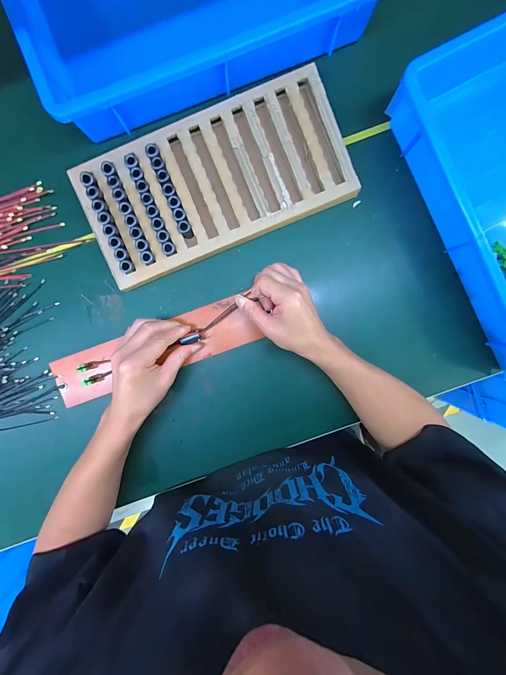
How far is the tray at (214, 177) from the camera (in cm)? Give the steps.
Edges: (92, 230), (338, 127)
True span ≈ 37.8 cm
Span in pixels = sqrt((338 - 92)^2 + (230 - 127)^2) = 267 px
Focal length ≈ 270 px
Distance = focal length * true span / span in pixels = 270 * 37.8 / 267 = 38.2 cm
